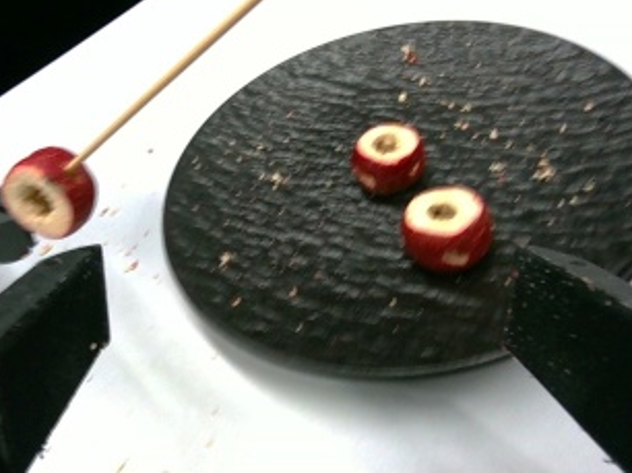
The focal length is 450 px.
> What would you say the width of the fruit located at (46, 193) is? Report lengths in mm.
About 26 mm
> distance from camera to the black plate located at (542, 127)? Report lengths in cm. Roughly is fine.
About 19 cm
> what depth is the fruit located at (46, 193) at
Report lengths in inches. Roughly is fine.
About 6 in
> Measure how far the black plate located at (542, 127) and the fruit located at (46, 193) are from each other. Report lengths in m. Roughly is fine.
About 0.20 m
